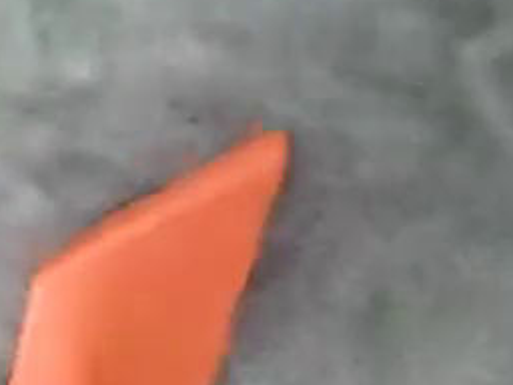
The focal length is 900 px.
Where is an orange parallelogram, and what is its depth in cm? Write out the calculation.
Position in the image: (137, 321)
Edge pixels: (47, 262), (234, 324)
Size in pixels = sqrt((234 - 47)^2 + (324 - 262)^2) = 197 px
Physical size: about 2.5 cm
Distance from the camera = focal length * physical size / size in pixels = 900 * 2.5 / 197 = 11.4 cm
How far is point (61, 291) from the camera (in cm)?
11.4
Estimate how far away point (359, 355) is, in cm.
12.4
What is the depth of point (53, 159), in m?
0.113
